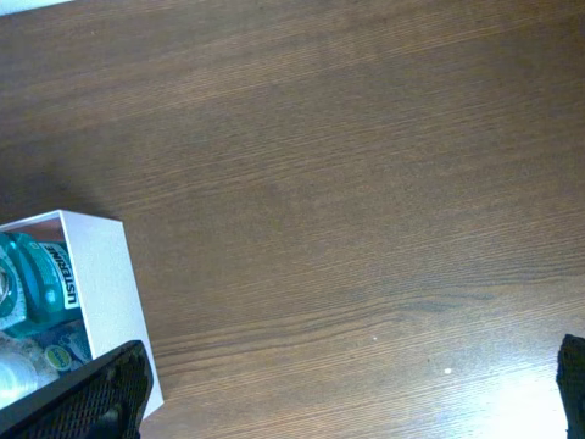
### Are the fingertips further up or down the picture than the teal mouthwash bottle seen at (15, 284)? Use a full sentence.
The fingertips are further down in the picture.

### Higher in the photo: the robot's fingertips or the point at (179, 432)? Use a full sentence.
The robot's fingertips are higher in the photo.

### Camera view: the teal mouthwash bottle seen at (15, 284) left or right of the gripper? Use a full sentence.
To line up with the teal mouthwash bottle seen at (15, 284), the gripper must shift left.

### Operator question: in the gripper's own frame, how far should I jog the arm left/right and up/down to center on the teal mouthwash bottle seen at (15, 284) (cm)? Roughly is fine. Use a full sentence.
The sideways and vertical offset from the gripper's axis to the teal mouthwash bottle seen at (15, 284) is 23 cm to the left and 9 cm down.

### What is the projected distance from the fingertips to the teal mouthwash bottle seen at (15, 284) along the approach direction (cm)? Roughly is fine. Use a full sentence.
Along the gripper's pointing direction, the teal mouthwash bottle seen at (15, 284) lies ahead of the fingertips by 16 cm.

